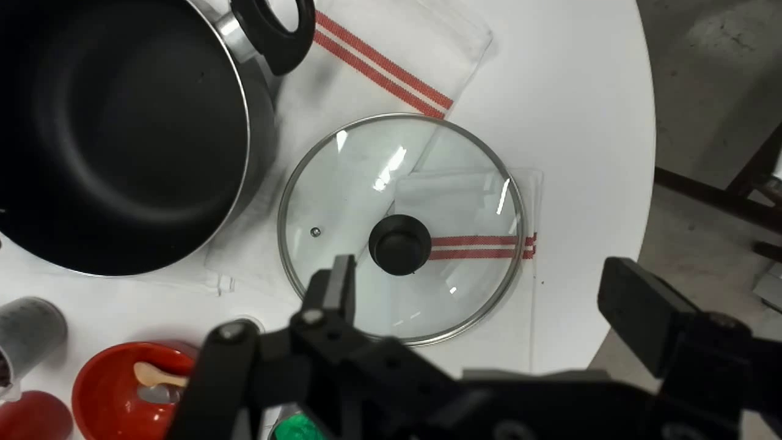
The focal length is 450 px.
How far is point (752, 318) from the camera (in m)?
1.314
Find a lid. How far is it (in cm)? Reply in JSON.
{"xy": [400, 244], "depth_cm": 40.6}
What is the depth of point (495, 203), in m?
0.451
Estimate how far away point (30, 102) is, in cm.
41.7
